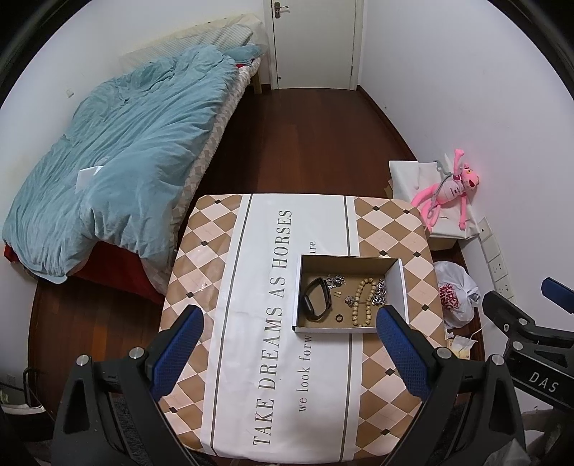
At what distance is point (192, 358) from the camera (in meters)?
0.335

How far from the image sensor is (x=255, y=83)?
1790 millimetres

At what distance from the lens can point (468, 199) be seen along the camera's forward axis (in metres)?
0.710

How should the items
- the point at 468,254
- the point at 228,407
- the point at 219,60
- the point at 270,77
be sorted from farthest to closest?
1. the point at 270,77
2. the point at 219,60
3. the point at 468,254
4. the point at 228,407

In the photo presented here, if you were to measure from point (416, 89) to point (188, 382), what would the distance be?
165.6 cm

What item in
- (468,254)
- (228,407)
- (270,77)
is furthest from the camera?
(270,77)

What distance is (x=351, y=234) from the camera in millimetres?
461

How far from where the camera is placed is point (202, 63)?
0.958 metres

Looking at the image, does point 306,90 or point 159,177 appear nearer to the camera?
point 159,177

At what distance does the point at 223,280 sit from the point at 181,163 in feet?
1.130

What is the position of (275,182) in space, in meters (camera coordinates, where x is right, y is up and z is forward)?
(-0.072, 0.337, 1.185)

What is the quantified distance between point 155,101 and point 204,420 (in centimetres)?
120.3

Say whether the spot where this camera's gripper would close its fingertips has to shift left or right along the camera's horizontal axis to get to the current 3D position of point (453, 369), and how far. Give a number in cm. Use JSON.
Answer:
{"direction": "right", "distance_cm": 6.2}

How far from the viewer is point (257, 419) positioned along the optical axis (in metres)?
0.280

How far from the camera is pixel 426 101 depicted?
87.9 centimetres

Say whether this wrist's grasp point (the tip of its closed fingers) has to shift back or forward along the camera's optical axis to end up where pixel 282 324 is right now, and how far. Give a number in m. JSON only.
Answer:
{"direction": "forward", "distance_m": 0.240}

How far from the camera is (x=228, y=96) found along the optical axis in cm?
90.2

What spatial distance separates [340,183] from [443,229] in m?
0.617

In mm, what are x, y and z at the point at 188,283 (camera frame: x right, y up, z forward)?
(-204, -82, 413)

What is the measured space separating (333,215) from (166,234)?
15.16 inches

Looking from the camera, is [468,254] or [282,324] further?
[468,254]

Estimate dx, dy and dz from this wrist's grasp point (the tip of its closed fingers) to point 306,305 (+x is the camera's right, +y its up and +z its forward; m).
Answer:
(0.030, -0.068, 0.221)

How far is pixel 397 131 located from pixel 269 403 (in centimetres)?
172.8

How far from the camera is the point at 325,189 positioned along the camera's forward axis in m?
1.150

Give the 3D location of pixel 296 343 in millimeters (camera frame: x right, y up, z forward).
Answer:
(14, -173, 351)

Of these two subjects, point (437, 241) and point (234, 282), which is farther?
point (437, 241)

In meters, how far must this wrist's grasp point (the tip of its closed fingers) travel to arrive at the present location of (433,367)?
0.090
